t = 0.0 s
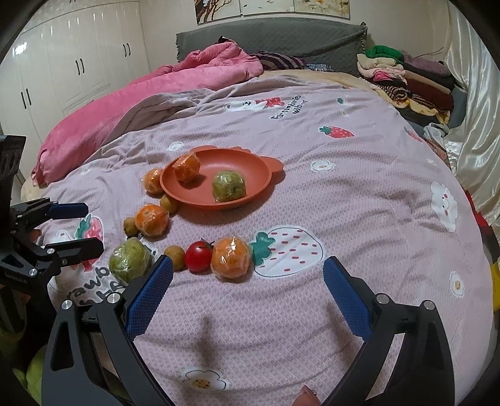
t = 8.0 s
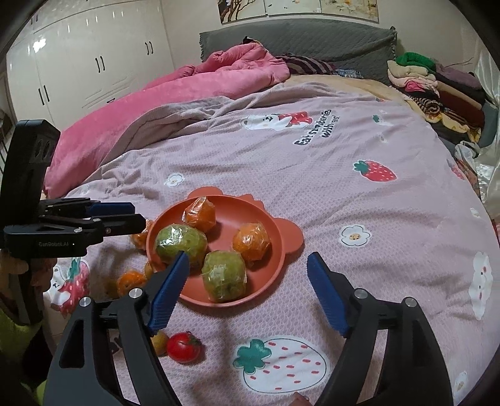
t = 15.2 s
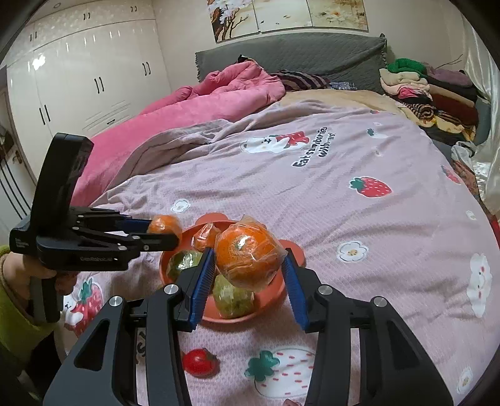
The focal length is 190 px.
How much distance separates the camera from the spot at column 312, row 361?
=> 5 inches.
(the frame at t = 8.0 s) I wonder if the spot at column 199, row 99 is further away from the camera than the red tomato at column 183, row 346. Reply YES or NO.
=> YES.
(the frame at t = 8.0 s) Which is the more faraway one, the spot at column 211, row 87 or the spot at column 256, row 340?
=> The spot at column 211, row 87.
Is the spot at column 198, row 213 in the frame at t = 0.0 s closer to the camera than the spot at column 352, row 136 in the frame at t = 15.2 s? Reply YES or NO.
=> YES.
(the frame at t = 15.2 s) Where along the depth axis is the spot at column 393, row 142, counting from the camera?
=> 15 inches.
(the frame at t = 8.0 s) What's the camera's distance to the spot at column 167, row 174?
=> 12 inches.
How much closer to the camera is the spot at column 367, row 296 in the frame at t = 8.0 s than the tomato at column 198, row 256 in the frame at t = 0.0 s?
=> 4 inches.
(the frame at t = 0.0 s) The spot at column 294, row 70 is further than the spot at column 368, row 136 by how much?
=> 36 inches.
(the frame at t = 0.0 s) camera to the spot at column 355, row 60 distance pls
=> 49 inches.
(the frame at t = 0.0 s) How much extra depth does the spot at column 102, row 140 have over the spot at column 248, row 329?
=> 10 inches.
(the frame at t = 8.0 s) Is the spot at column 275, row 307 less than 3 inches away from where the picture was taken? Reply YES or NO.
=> NO.
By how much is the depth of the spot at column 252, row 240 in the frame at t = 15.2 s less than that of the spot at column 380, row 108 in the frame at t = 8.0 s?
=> 15 inches.
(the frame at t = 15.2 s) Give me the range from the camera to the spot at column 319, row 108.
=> 25 inches.
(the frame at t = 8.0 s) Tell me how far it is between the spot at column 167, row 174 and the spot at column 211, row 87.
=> 17 inches.
